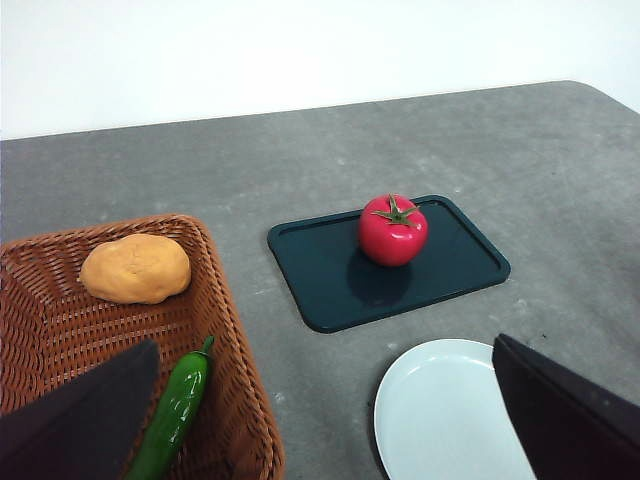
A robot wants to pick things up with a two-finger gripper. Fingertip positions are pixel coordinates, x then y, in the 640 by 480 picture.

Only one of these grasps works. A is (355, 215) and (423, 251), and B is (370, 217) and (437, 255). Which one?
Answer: A

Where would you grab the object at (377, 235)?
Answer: [[354, 220], [430, 241]]

